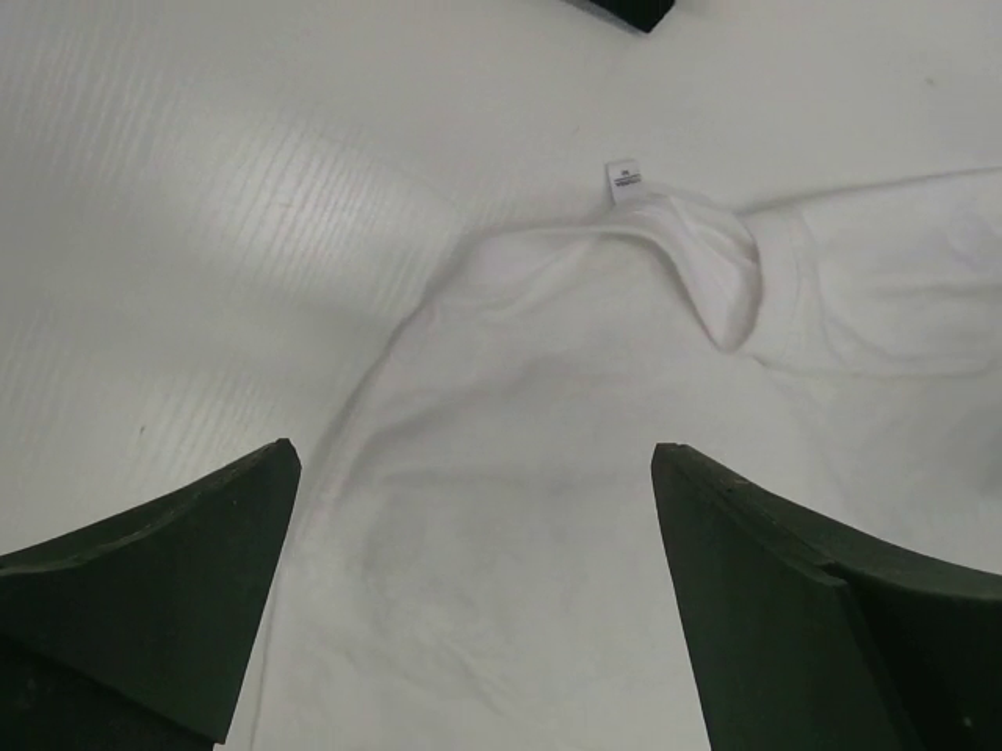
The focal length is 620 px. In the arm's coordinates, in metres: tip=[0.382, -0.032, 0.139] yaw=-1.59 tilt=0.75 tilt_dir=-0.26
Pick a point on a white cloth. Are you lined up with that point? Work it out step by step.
White cloth: pixel (478, 601)
Where the gripper would land if it went straight down: (430, 385)
Gap right in the image ~ 0.020 m
Gap up in the image ~ -0.105 m
Image right, in the arm's axes = (cos(yaw), sin(yaw)) = (cos(-1.59), sin(-1.59)) = (-0.019, -1.000)
Image up, in the arm's axes = (-sin(yaw), cos(yaw)) = (1.000, -0.019)
Move = gap right * image right + gap up * image up = 0.020 * (-0.019, -1.000) + (-0.105) * (1.000, -0.019) = (-0.105, -0.018) m
New position = tip + move = (0.382, -0.032) + (-0.105, -0.018) = (0.277, -0.050) m
Length of the move = sqrt((-0.105)**2 + (-0.018)**2) = 0.107 m
Lined up (within 0.02 m)? 0.107 >= 0.02, so no
